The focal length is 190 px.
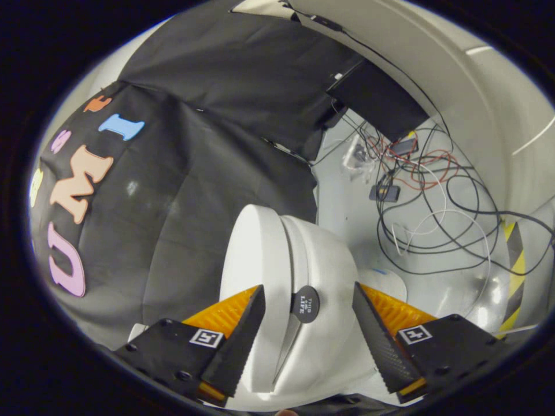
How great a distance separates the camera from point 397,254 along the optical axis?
0.40 m

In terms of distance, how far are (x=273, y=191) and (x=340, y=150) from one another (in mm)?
412

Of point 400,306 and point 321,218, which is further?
point 321,218

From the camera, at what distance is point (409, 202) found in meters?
0.42

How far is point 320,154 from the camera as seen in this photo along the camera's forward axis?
1.08 metres

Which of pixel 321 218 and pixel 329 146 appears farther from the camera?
pixel 329 146

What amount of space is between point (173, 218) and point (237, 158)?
437 mm

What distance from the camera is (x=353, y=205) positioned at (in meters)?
0.65

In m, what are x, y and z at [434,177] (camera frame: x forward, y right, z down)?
(0.354, 0.392, -0.099)

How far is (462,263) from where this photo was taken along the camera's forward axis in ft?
0.73

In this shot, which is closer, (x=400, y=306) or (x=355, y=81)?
(x=400, y=306)

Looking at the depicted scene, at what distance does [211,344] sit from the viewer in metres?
0.06

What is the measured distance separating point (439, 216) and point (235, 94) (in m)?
1.07

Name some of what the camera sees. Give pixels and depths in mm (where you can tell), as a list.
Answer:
- toilet seat (324, 289)
- pale floor (341, 202): 721 mm
- toilet lid (258, 271)

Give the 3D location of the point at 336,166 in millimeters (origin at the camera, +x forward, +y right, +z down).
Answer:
(859, 279, -235)

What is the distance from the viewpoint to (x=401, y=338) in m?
0.05

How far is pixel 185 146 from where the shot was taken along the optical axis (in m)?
0.82

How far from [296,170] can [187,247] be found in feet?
2.42
